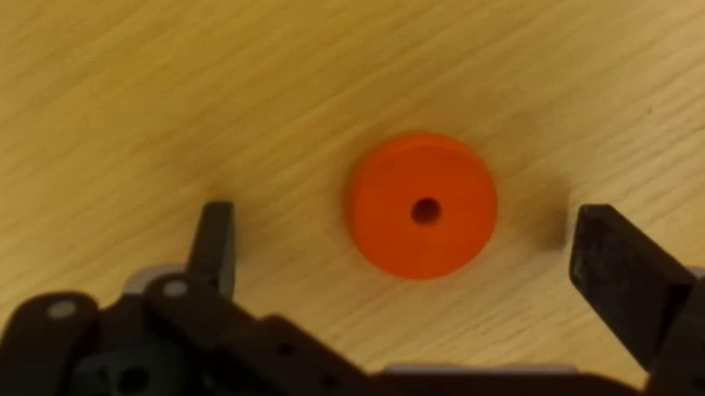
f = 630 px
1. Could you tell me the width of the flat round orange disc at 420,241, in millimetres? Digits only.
35
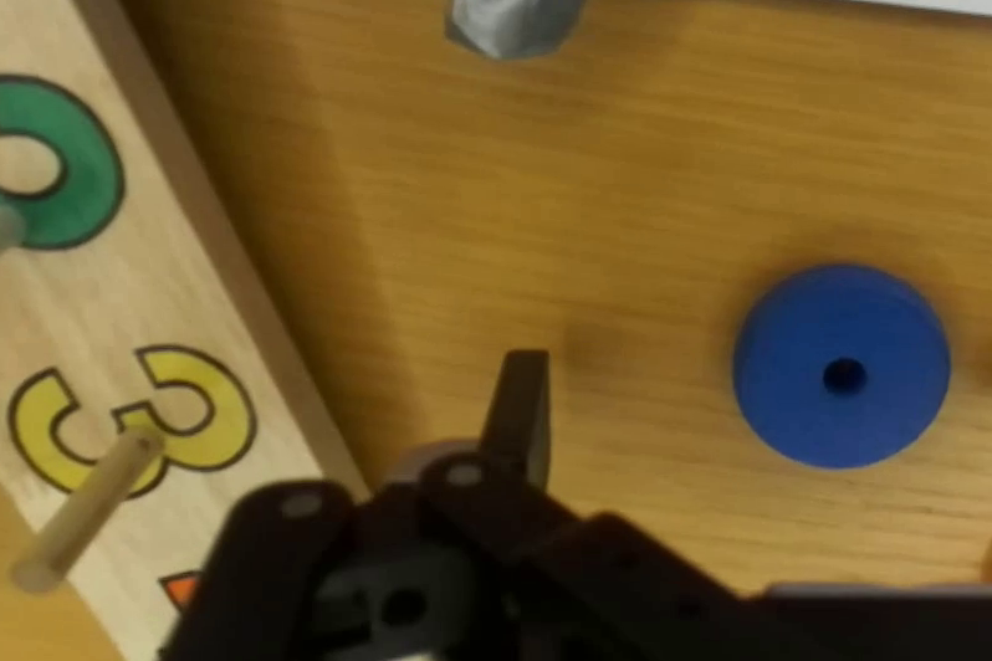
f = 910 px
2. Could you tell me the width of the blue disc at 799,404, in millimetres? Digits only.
37
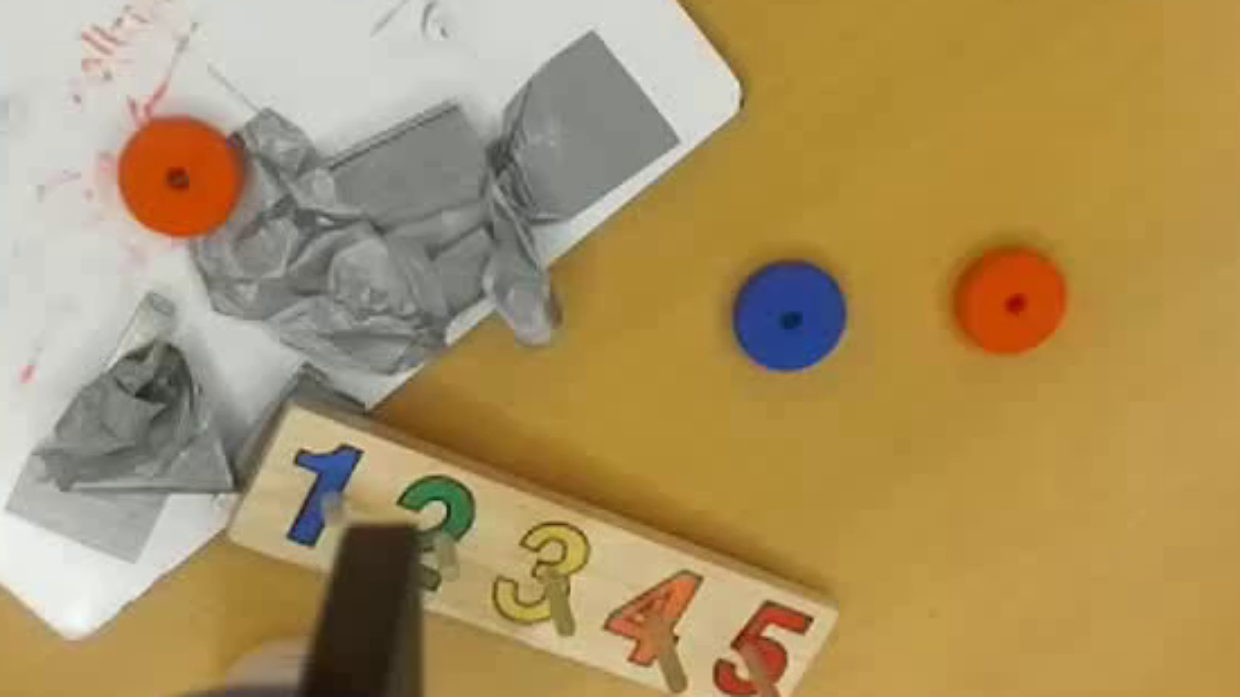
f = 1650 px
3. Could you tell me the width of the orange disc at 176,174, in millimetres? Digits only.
38
